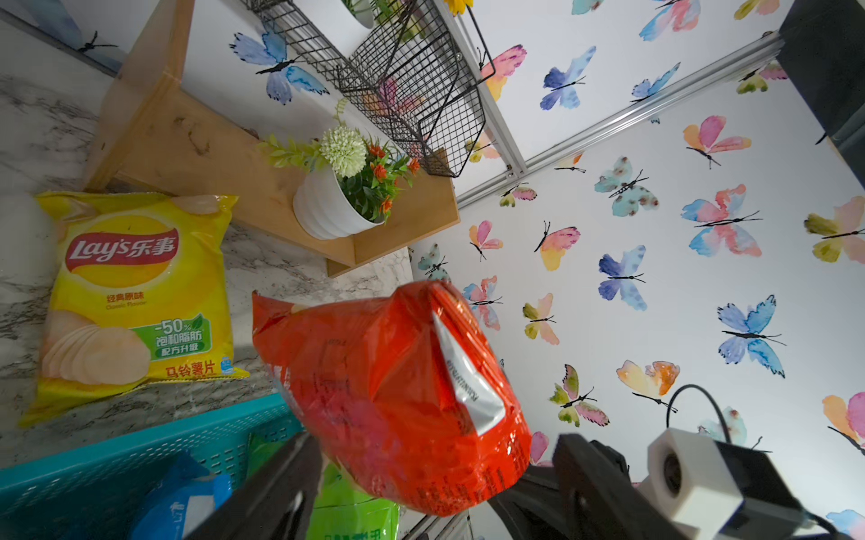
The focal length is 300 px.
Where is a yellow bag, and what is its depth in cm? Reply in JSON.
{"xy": [139, 319], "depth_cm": 27.6}
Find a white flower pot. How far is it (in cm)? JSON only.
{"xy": [329, 218], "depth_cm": 46.4}
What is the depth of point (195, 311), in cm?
29.3
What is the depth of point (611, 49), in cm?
59.8
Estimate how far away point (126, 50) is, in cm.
39.8
